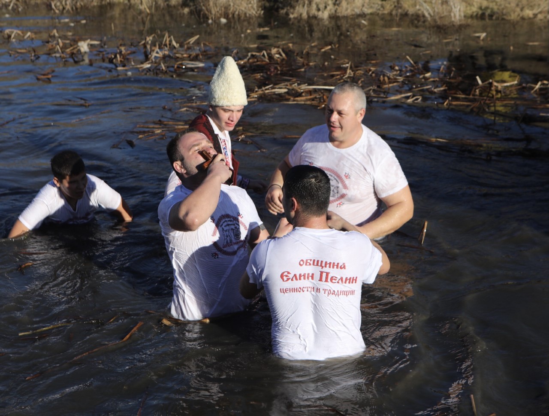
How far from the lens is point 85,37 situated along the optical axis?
65.4 ft

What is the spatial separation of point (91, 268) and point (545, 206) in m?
5.96

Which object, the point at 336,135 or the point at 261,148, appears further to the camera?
the point at 261,148

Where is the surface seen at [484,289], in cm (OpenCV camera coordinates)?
(217, 85, 615)

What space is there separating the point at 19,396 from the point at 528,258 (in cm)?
540

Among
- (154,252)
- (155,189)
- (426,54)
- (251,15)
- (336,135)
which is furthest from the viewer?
(251,15)

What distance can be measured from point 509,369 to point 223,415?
7.74 ft

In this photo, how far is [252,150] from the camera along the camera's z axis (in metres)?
10.7

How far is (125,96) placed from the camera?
14172 mm

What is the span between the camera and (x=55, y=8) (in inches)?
995

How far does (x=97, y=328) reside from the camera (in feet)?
18.3

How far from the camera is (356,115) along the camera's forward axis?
20.0ft

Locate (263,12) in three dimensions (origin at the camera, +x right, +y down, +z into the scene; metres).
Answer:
(-0.43, -8.06, 24.64)

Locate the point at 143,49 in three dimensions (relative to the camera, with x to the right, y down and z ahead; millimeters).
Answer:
(-4060, -4888, 18422)

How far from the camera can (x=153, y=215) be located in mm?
8516

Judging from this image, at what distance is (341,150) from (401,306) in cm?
174

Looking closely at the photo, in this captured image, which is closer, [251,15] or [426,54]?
[426,54]

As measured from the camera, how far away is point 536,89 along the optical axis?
13055 millimetres

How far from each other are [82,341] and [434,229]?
15.0 ft

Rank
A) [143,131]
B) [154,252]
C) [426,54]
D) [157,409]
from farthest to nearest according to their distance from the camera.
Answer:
[426,54] → [143,131] → [154,252] → [157,409]

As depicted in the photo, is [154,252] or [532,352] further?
[154,252]

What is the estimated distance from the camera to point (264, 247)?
4.07 meters

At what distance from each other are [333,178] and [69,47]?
1443 cm
